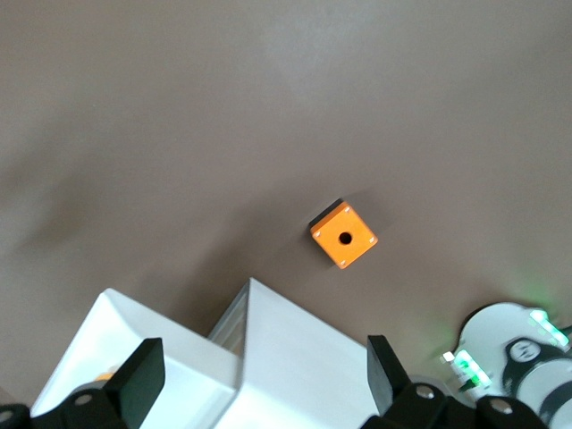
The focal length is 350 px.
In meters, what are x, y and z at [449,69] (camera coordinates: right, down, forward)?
(0.253, -0.230, 0.539)

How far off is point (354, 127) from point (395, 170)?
0.331 ft

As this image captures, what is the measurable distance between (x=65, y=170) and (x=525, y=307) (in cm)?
86.3

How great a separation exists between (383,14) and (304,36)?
4.85 inches

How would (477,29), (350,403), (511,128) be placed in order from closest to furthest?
(350,403) → (477,29) → (511,128)

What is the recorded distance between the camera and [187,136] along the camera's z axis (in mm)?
550

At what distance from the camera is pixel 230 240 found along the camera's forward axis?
23.61 inches

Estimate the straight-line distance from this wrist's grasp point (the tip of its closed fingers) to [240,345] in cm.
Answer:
28.3

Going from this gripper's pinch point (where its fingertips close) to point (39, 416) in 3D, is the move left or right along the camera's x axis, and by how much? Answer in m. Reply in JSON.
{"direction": "left", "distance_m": 0.065}

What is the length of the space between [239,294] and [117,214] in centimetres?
24.8

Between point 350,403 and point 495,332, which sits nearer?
point 350,403

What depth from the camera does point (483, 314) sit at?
64.0 centimetres

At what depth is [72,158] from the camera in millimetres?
550

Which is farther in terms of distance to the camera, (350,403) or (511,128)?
(511,128)

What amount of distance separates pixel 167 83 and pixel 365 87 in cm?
30.6

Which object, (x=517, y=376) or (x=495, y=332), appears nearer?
(x=517, y=376)

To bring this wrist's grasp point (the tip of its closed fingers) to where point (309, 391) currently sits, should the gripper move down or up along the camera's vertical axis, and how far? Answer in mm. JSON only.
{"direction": "down", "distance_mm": 148}

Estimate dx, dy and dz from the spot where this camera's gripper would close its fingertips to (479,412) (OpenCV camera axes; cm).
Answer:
(6.4, -0.5, -6.8)

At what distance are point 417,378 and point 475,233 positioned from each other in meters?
0.316

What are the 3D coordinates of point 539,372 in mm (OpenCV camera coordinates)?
(373, 232, 508)

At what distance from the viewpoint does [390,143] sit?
566 millimetres

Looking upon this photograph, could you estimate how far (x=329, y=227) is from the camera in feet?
1.753

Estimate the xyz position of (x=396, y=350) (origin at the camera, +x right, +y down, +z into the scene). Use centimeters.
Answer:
(21.3, 26.5, 67.7)

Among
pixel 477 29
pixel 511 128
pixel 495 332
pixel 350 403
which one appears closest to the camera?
pixel 350 403

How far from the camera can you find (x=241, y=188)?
57.6cm

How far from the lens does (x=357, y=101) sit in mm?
546

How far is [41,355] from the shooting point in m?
0.645
